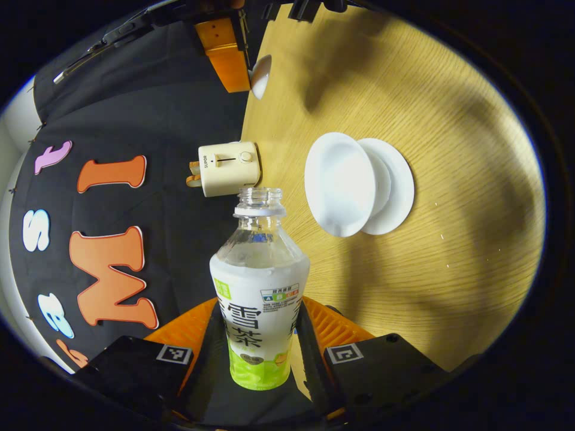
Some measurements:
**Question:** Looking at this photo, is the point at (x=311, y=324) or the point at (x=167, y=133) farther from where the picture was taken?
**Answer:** The point at (x=167, y=133)

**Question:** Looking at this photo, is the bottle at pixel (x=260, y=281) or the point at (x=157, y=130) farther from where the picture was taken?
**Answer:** The point at (x=157, y=130)

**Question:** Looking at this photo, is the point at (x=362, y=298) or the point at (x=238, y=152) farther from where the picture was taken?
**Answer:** The point at (x=238, y=152)

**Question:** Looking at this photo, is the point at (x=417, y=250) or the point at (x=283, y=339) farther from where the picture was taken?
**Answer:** The point at (x=417, y=250)

